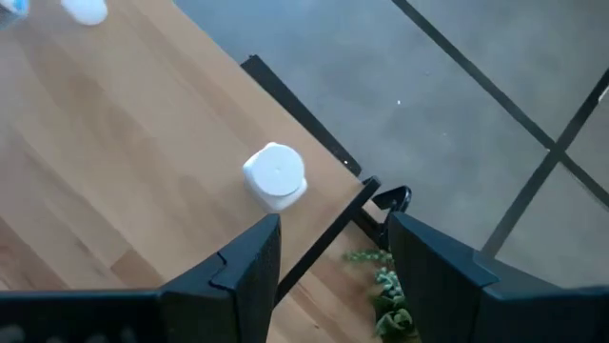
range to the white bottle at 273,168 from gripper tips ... 4.9 inches
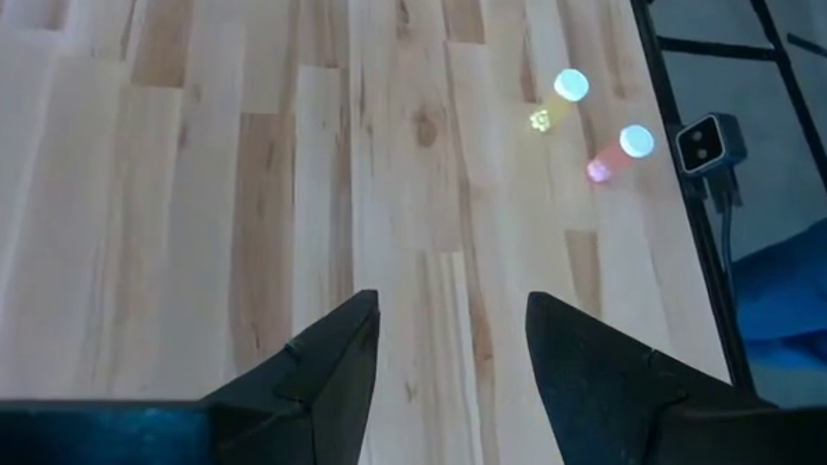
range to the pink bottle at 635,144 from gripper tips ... 12.5 inches
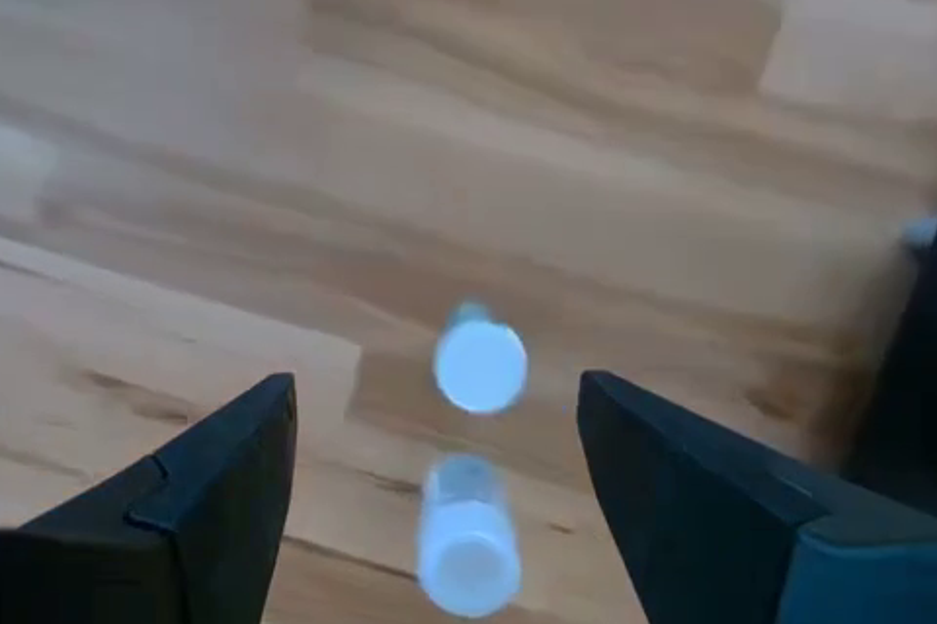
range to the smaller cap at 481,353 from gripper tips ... 3.1 inches
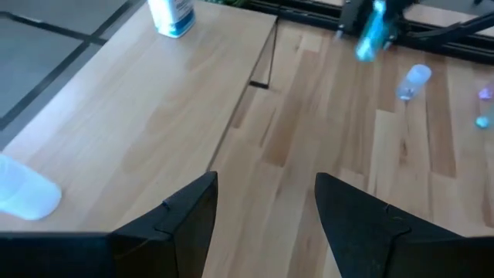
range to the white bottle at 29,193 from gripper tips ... 7.8 inches
